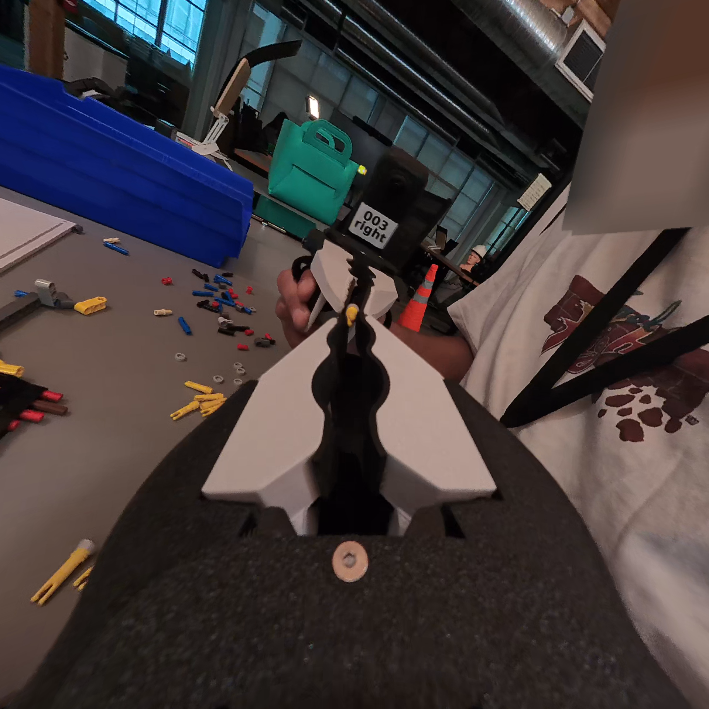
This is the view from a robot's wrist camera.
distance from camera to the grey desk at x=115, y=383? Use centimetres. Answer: 20.8 cm.
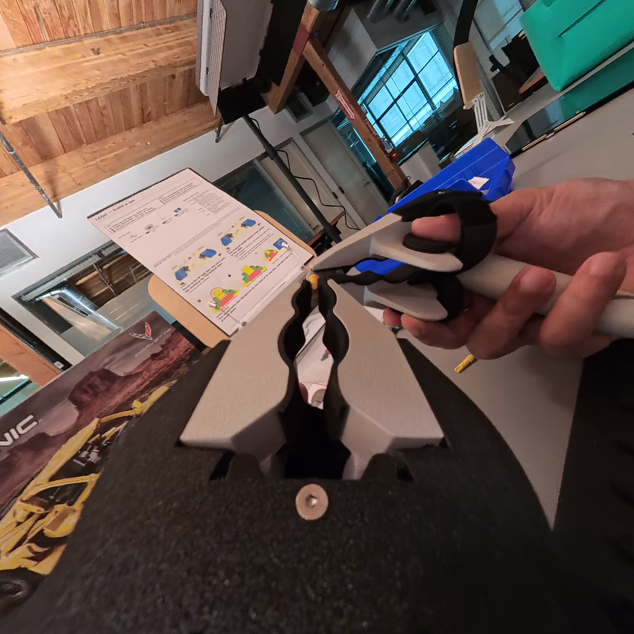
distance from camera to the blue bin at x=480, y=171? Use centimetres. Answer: 52.3 cm.
